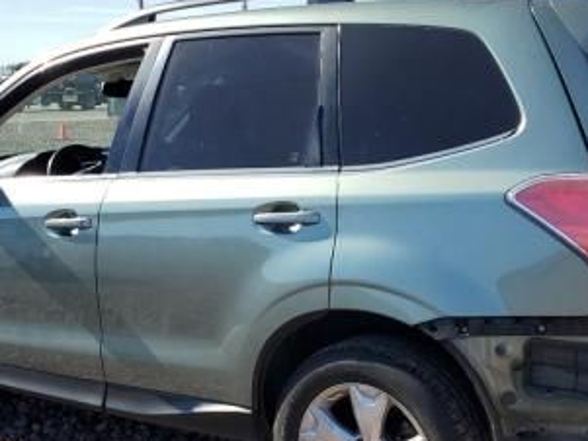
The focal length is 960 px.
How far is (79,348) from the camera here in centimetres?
393

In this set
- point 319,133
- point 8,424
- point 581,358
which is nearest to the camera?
point 581,358

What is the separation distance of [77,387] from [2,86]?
140 centimetres

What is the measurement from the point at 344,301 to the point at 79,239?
49.9 inches

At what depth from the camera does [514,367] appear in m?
2.88

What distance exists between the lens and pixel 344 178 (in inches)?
126

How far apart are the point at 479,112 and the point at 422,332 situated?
2.37ft

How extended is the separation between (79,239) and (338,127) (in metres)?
1.21

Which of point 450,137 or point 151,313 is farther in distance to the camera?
point 151,313

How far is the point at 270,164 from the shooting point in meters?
3.45

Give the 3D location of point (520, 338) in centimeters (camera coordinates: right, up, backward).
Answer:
(68, -35, -286)

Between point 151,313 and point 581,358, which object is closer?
point 581,358

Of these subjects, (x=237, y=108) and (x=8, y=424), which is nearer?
(x=237, y=108)

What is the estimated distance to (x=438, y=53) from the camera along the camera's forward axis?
321cm

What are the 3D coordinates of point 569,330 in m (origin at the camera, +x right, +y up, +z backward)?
(0.81, -0.32, -2.80)

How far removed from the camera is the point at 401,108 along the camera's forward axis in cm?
323

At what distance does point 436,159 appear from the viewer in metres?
3.08

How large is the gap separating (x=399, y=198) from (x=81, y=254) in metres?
1.43

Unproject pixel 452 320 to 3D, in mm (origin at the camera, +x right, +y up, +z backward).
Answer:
(484, -308, -2933)

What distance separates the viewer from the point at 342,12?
11.4ft

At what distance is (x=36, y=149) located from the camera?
5551 millimetres

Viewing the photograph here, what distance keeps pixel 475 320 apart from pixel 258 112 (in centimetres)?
118

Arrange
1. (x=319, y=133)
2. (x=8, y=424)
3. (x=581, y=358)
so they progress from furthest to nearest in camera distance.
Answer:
(x=8, y=424) > (x=319, y=133) > (x=581, y=358)
